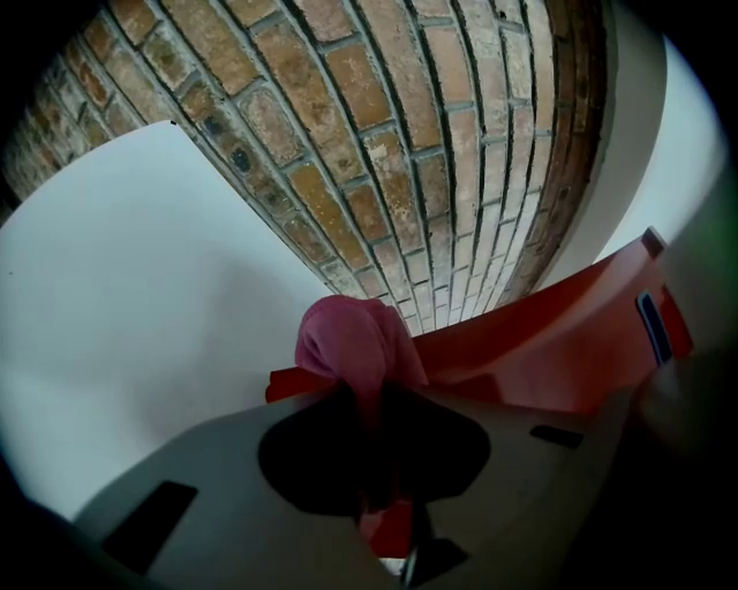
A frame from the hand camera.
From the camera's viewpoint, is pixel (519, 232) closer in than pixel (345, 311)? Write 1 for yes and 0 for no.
0
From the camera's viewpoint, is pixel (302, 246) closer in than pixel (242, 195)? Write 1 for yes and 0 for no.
0
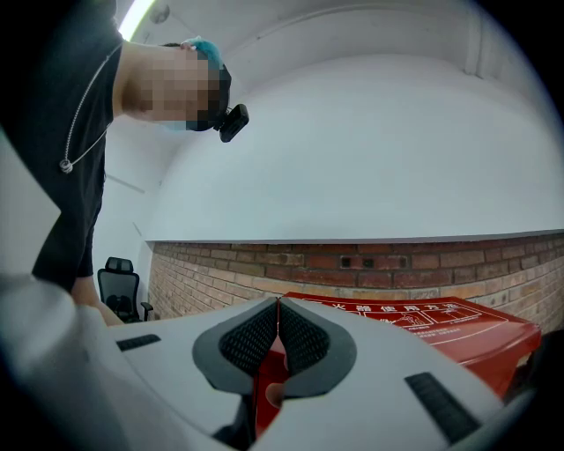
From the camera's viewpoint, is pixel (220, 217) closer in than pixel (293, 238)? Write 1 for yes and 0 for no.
0
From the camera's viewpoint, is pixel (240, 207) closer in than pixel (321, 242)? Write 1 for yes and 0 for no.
0
